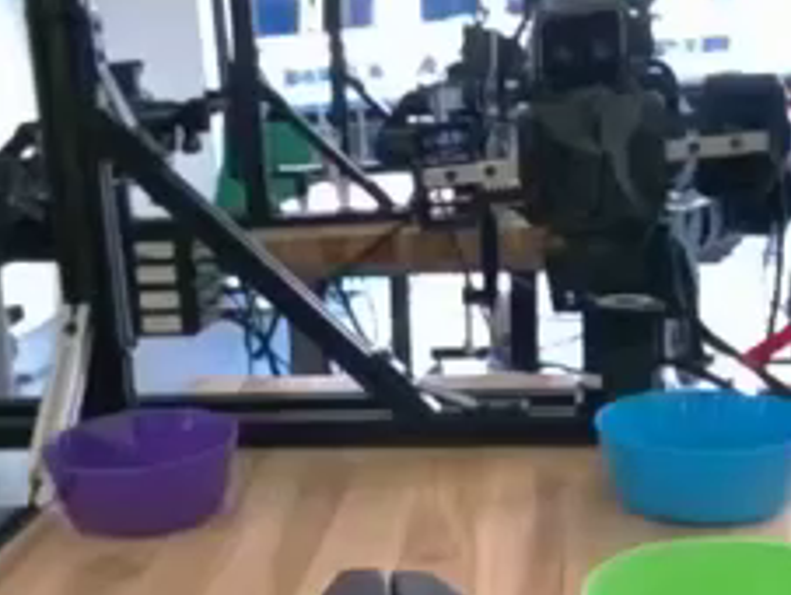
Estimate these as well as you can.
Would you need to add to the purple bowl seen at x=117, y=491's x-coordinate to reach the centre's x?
Yes.
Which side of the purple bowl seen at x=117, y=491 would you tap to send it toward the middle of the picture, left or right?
Left.
